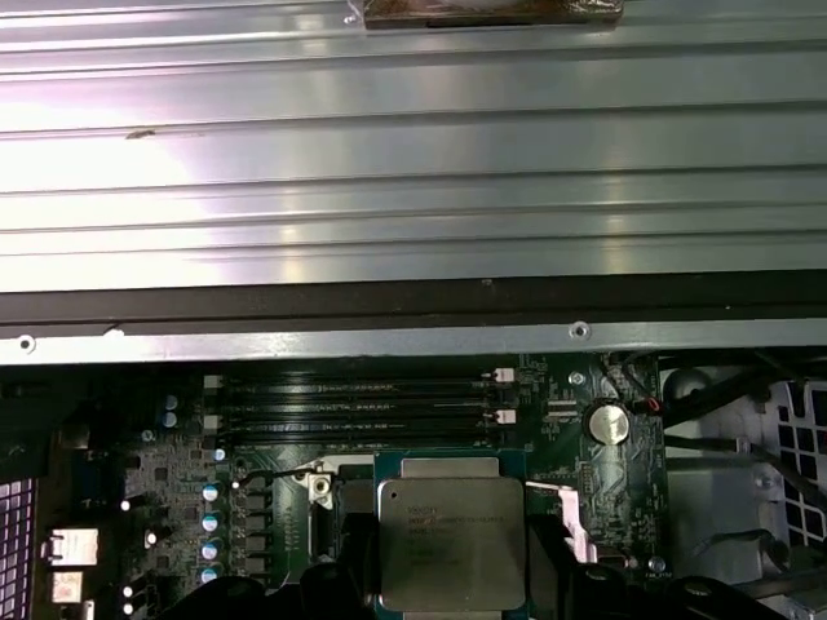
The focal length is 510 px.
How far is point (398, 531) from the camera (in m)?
0.132
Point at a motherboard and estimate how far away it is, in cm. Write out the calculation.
Pixel: (237, 468)
Endpoints: (73, 495), (665, 482)
Size in pixels = √((665 − 73)² + (495 − 482)²) = 592 px
Physical size ≈ 30.5 cm
Depth = focal length × physical size ÷ size in pixels = 510 × 30.5 ÷ 592 = 26.3 cm
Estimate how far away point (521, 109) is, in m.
0.314
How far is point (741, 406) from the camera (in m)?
0.282
